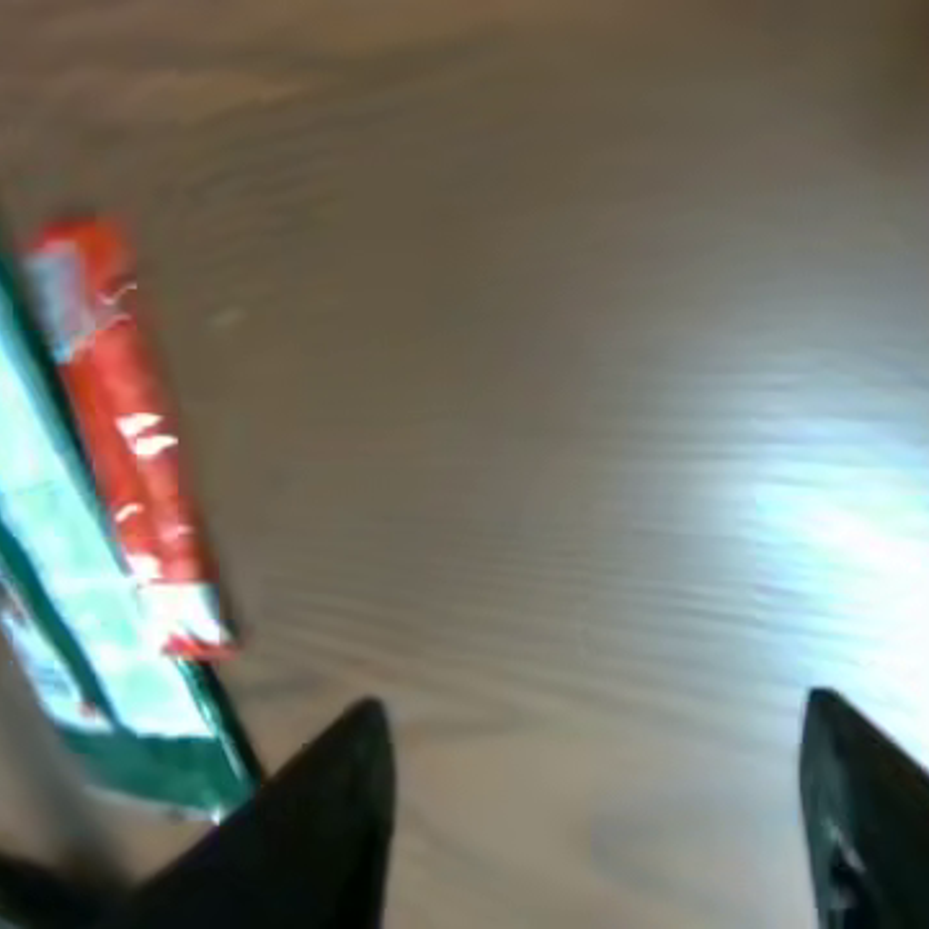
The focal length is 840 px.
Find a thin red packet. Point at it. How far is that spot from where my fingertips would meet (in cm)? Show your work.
Where the fingertips would meet: pixel (581, 768), depth ~ 9.5 cm
Thin red packet: pixel (83, 279), depth ~ 26.8 cm
Ahead = object depth - fingertip depth = 26.8 - 9.5 = 17.3 cm
Right of the fingertips ~ -16.0 cm
Down from the fingertips ~ -9.3 cm
Distance = sqrt(ahead**2 + right**2 + down**2) = sqrt(17.3**2 + (-16.0)**2 + (-9.3)**2) = 25.3 cm
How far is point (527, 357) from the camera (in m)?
0.200
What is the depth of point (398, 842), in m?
0.311
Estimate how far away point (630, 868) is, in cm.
25.5
